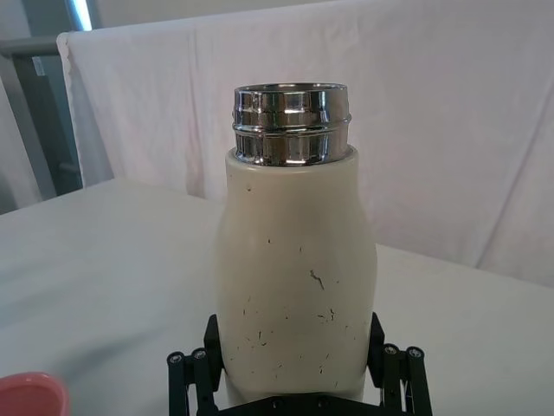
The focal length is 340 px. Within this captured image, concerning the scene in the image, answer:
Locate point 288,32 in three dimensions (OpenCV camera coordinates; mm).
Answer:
(13, -265, 496)

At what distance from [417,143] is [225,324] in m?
0.391

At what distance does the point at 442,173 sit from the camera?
1.442ft

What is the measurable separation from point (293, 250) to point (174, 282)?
0.317 m

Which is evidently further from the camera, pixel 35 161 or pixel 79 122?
pixel 35 161

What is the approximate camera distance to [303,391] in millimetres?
137

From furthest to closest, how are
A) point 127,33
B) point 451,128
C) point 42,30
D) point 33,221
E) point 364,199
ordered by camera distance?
point 42,30
point 127,33
point 33,221
point 364,199
point 451,128

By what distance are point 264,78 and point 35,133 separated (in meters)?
0.871

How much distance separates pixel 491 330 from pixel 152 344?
0.316 m

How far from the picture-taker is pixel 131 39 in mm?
677

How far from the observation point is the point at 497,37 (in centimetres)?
36.4

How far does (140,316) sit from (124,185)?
1.476ft

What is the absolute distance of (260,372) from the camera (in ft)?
0.451

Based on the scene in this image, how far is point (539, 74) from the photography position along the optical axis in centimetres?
35.5

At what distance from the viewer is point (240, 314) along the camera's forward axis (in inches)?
5.17

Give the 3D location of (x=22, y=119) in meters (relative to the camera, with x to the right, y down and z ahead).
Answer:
(-0.768, -0.281, 1.006)

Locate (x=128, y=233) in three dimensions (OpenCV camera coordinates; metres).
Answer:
(-0.230, 0.031, 0.516)

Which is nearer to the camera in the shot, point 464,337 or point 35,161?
point 464,337

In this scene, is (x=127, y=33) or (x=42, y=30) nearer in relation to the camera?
(x=127, y=33)

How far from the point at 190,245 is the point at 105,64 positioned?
0.523 metres

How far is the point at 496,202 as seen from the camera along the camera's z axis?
416mm

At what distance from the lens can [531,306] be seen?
1.136 feet

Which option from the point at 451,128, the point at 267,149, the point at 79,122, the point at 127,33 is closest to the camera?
the point at 267,149
